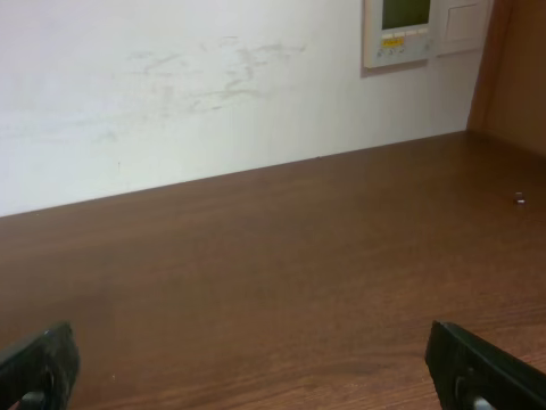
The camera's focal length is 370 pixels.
Could you estimate how far the spot at pixel column 371, row 120 is from the camera? A rough figure will do. Reply in plain English.

The spot at pixel column 371, row 120 appears at a camera distance of 66 cm.

The spot at pixel column 199, row 81 to the spot at pixel column 528, row 177, how far? A rough figure will do. Reply in plain English.

The direct distance between the spot at pixel column 199, row 81 and the spot at pixel column 528, row 177 works out to 50 cm.

Could you work out the distance between the spot at pixel column 180, row 267 and the spot at pixel column 355, row 351? A rough figure will do. Reply in plain English.

A straight line from the spot at pixel column 180, row 267 to the spot at pixel column 355, row 351 would be 21 cm long.

Which is at a greater distance from the camera, the spot at pixel column 199, row 81 or the spot at pixel column 355, row 351? Reply in plain English.

Depth comparison of the spot at pixel column 199, row 81 and the spot at pixel column 355, row 351: the farther is the spot at pixel column 199, row 81.

